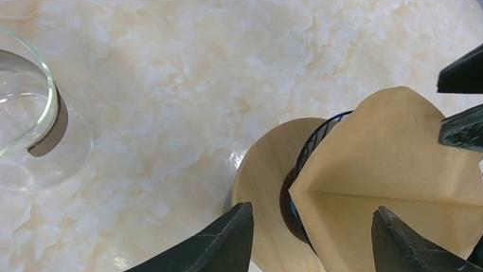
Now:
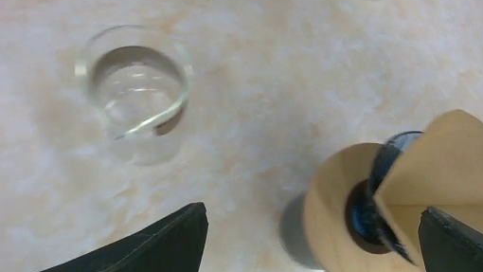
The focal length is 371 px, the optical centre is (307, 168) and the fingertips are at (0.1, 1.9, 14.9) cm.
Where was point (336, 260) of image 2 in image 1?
[279, 262]
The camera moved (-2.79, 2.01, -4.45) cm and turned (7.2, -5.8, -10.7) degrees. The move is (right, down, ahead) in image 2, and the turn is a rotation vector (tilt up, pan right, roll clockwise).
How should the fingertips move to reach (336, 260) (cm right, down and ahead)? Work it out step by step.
Same point in image 1: (279, 262)
Lens distortion: small
Corrected for the turn = (279, 262) rotated by (-7.2, 5.8, 10.7) degrees = (294, 309)
Disparity in y = 309 - 260 = 49 px
Pixels from centre = 309 - 168 = 141 px
Depth = (focal length * move down - pixels from centre * move ahead) / disparity = (371 * 2.01 - 141 * (-4.45)) / 49 = (745.71 - (-627.45)) / 49 = 1373.16 / 49 = 28.0 cm
Right of the camera = (x - centre x) * depth / focal length = (336 - 307) * 28.0 / 371 = 2.2 cm
Down from the camera = (y - centre y) * depth / focal length = (260 - 168) * 28.0 / 371 = 6.9 cm
Offset = (right, down, depth) - fingertips = (2.2, 6.9, 28.0) - (0.1, 1.9, 14.9) = (2.1, 5.0, 13.1) cm
Between the fingers? no
